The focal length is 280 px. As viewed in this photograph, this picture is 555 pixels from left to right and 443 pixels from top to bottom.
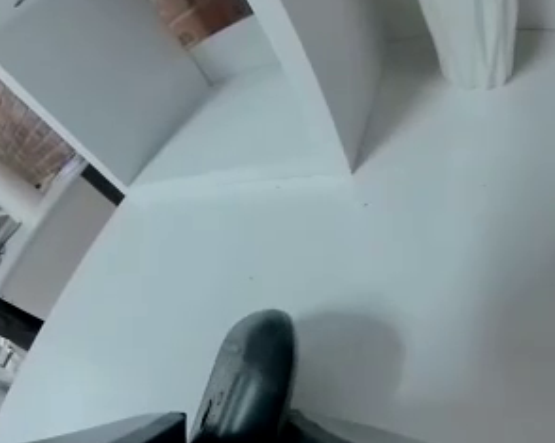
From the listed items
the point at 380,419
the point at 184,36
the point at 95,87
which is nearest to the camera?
the point at 380,419

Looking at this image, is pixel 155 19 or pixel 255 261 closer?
pixel 255 261

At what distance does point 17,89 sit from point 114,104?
112 mm

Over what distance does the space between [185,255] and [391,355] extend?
158 mm

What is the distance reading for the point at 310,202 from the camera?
18.7cm

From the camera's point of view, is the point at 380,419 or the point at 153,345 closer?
the point at 380,419

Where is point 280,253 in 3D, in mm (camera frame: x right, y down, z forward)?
(2, 19, 170)

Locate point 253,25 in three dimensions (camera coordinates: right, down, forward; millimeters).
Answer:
(-23, -253, 343)

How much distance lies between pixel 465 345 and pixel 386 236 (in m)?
0.066

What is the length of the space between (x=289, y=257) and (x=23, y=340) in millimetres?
1401

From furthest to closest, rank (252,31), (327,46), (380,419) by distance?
(252,31), (327,46), (380,419)

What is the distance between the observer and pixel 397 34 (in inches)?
11.39

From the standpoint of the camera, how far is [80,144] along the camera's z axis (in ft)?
0.909

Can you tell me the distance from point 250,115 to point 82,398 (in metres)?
0.298

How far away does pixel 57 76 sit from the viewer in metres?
0.250

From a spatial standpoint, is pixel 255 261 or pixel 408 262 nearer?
pixel 408 262

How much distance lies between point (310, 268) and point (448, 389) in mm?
88

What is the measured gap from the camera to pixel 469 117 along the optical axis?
0.177m

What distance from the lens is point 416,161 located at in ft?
0.565

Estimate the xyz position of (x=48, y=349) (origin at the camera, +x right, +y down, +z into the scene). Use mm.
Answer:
(-237, 126, 218)

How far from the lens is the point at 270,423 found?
0.079 metres

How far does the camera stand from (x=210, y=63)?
404mm

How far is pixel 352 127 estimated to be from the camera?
18.4 cm
